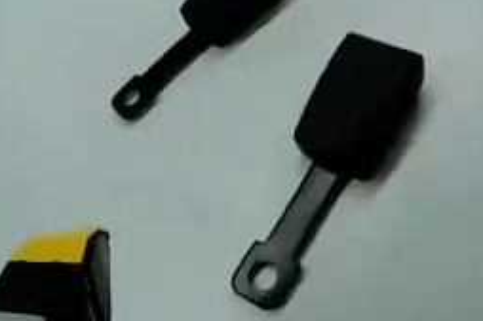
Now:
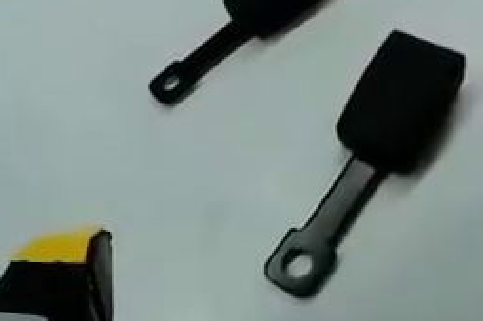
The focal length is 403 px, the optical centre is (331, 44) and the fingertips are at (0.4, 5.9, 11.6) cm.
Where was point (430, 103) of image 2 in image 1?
[389, 106]
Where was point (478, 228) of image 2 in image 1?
[445, 232]
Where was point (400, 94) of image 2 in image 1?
[357, 98]
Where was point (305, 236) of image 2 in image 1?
[269, 248]
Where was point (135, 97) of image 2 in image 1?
[98, 113]
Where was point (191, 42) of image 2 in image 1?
[150, 56]
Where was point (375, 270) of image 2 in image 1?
[342, 279]
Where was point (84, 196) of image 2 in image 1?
[54, 209]
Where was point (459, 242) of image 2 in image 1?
[426, 247]
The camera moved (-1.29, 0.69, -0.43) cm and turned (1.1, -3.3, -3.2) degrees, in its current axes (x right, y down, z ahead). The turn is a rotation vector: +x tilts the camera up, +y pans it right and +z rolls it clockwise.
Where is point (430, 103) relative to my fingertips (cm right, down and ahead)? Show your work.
In image 1: (389, 106)
Lens distortion: too large to triangulate
Depth by eye ≈ 20.3 cm
Right of the camera ≈ 5.1 cm
Down from the camera ≈ 3.1 cm
From the fingertips = (right, down, depth) − fingertips = (5.1, 3.1, 20.3) − (0.4, 5.9, 11.6) = (4.7, -2.8, 8.7) cm
Between the fingers? no
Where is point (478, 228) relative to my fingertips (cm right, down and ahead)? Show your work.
In image 1: (445, 232)
Lens distortion: too large to triangulate
Depth by eye ≈ 18.0 cm
Right of the camera ≈ 7.4 cm
Down from the camera ≈ 9.4 cm
From the fingertips = (right, down, depth) − fingertips = (7.4, 9.4, 18.0) − (0.4, 5.9, 11.6) = (7.0, 3.5, 6.4) cm
Between the fingers? no
